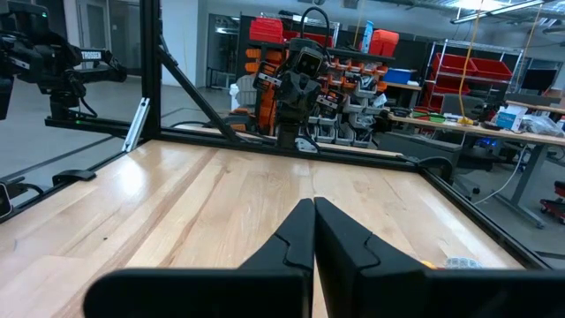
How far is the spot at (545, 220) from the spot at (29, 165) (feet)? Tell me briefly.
Approximately 14.4 feet.
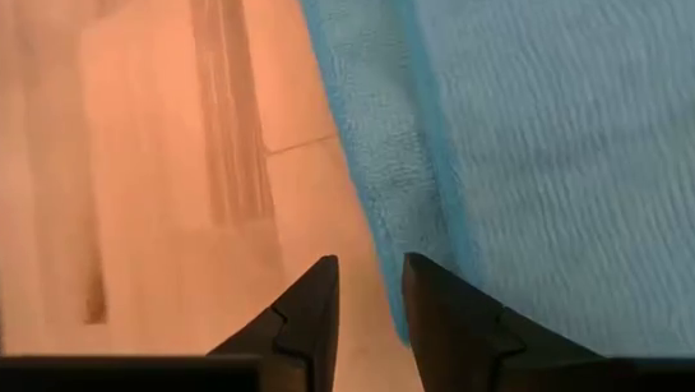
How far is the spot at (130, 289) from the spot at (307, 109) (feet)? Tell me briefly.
Approximately 0.4 feet.
